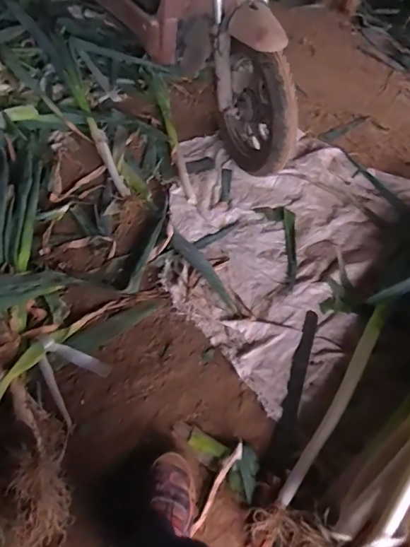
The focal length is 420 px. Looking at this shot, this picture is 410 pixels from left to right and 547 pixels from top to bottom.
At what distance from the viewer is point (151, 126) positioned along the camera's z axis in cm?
124.7

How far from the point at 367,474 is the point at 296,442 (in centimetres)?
12.4

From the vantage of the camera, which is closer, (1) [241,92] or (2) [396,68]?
(1) [241,92]

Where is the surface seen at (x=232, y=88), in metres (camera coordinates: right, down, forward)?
(0.070, -0.466, 1.068)

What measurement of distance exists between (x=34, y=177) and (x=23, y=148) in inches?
5.37

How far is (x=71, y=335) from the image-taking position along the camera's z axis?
868mm

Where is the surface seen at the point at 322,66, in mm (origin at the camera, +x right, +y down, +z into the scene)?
(434, -763, 1563)

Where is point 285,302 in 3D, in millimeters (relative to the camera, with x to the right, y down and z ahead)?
(179, 66, 947)

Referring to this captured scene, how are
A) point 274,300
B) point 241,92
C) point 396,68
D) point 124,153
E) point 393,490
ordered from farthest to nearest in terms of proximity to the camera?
point 396,68 > point 124,153 > point 241,92 > point 274,300 > point 393,490

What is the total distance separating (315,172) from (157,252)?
0.50m

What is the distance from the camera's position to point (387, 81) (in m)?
1.48

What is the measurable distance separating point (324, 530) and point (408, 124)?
122.6 centimetres

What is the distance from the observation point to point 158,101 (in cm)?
132.6

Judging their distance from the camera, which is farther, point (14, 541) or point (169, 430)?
point (169, 430)

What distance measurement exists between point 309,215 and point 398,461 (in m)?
0.62

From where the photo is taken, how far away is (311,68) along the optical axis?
1566 mm

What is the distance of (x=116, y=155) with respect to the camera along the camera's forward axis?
117.1 cm

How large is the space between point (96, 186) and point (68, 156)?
0.14 m

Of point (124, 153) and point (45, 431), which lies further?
point (124, 153)

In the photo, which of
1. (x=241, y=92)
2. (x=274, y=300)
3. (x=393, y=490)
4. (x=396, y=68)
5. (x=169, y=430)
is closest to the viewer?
(x=393, y=490)

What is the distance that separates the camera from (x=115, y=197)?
1112mm

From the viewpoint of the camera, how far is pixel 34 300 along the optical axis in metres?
0.88

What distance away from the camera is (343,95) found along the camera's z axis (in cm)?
147.2
